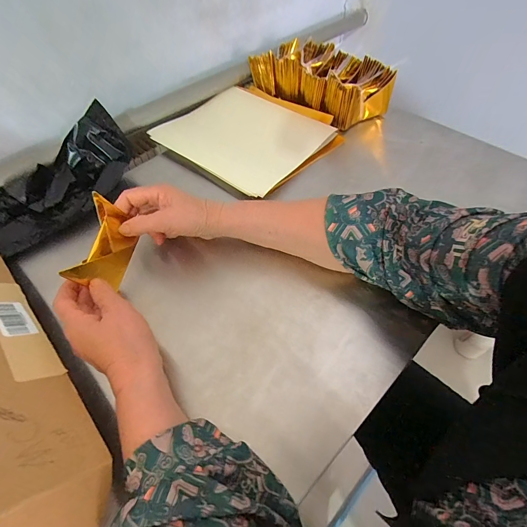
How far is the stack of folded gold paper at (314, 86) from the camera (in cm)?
60.3
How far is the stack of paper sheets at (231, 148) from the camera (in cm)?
55.6
